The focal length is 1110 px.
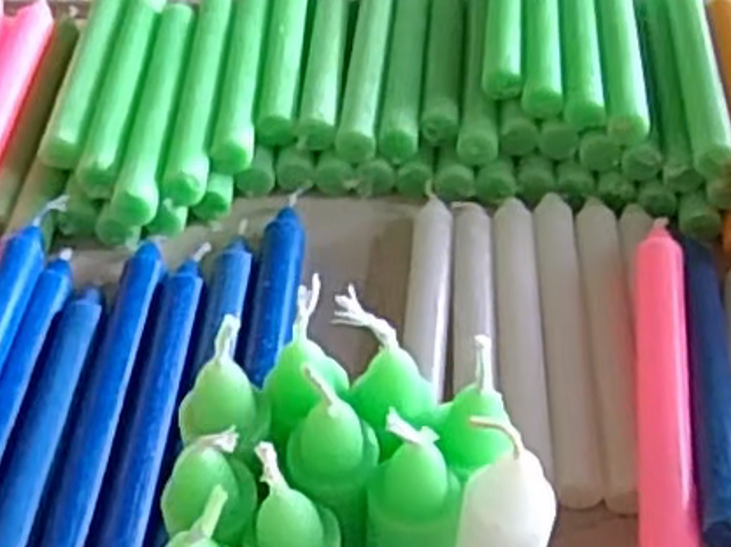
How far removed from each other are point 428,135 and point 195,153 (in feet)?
0.434

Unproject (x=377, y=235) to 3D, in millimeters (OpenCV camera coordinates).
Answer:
(7, -21, 609)

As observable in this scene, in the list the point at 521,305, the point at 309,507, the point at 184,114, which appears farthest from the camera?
the point at 184,114

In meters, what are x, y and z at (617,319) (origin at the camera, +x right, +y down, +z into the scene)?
(0.126, 0.023, 0.549)

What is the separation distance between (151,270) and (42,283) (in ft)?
0.178

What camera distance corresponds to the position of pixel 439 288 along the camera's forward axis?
0.565 m

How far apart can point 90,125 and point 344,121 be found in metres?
0.142

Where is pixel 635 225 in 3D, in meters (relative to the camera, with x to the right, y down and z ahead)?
(0.150, -0.027, 0.609)

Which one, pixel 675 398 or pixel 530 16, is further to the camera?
pixel 530 16

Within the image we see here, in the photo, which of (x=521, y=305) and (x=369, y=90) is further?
(x=369, y=90)

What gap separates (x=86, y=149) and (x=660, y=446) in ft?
1.115

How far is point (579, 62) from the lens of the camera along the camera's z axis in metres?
0.641

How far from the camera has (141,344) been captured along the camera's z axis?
0.531 metres

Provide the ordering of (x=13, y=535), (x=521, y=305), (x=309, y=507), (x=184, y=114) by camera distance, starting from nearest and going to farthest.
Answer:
(x=309, y=507) → (x=13, y=535) → (x=521, y=305) → (x=184, y=114)

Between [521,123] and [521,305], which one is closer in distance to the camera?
[521,305]

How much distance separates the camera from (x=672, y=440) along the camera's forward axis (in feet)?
1.545

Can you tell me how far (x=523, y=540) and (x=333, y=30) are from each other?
499mm

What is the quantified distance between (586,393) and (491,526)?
0.869 ft

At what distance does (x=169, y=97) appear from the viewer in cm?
64.2

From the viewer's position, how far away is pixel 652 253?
0.556 m

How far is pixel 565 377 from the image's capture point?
52.1 cm

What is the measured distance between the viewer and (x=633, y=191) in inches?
24.50

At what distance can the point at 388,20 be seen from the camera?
28.10 inches
